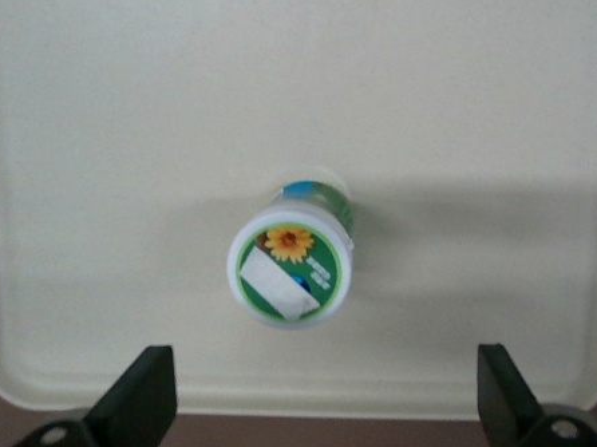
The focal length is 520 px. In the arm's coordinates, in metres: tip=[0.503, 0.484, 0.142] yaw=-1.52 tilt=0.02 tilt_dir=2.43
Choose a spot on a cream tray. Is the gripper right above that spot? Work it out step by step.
Cream tray: pixel (102, 90)
Spot straight below the gripper: (340, 273)
Error right in the image: about -0.139 m
Error up in the image: about 0.083 m
Image right, in the arm's axes = (cos(yaw), sin(yaw)) = (cos(-1.52), sin(-1.52)) = (0.051, -0.999)
Image up, in the arm's axes = (-sin(yaw), cos(yaw)) = (0.999, 0.051)
Move = error right * image right + error up * image up = -0.139 * (0.051, -0.999) + 0.083 * (0.999, 0.051) = (0.076, 0.143) m
Goal = tip + move = (0.503, 0.484) + (0.076, 0.143) = (0.579, 0.627) m
Distance to move = sqrt(0.076^2 + 0.143^2) = 0.162 m
Lined up (within 0.02 m)? 0.162 >= 0.02, so no
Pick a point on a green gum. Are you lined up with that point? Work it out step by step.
Green gum: pixel (291, 265)
Spot straight below the gripper: (340, 273)
Error right in the image: about -0.021 m
Error up in the image: about 0.004 m
Image right, in the arm's axes = (cos(yaw), sin(yaw)) = (cos(-1.52), sin(-1.52)) = (0.051, -0.999)
Image up, in the arm's axes = (-sin(yaw), cos(yaw)) = (0.999, 0.051)
Move = error right * image right + error up * image up = -0.021 * (0.051, -0.999) + 0.004 * (0.999, 0.051) = (0.003, 0.021) m
Goal = tip + move = (0.503, 0.484) + (0.003, 0.021) = (0.506, 0.505) m
Distance to move = sqrt(0.003^2 + 0.021^2) = 0.021 m
Lined up (within 0.02 m)? 0.021 >= 0.02, so no
